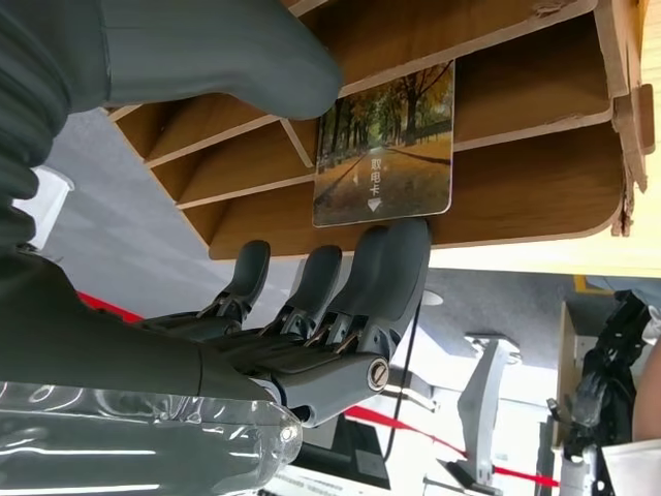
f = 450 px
The depth of the card located at (382, 146) is 131 millimetres.
The depth of point (500, 233) is 125 millimetres.
The depth of point (376, 130) is 133 millimetres.
The depth of point (434, 81) is 122 millimetres.
